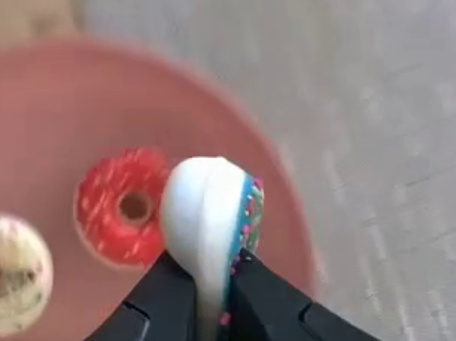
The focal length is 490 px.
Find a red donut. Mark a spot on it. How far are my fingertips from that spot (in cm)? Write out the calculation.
Where the fingertips would meet: pixel (212, 270), depth ≈ 10.9 cm
Red donut: pixel (119, 189), depth ≈ 19.6 cm
Forward = object depth - fingertip depth = 19.6 - 10.9 = 8.7 cm
Right of the fingertips ≈ -2.9 cm
Down from the fingertips ≈ -1.8 cm
Distance = √(forward² + right² + down²) = √(8.7² + (-2.9)² + (-1.8)²) = 9.3 cm
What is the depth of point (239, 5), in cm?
23.2
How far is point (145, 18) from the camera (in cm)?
22.4
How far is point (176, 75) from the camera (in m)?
0.20
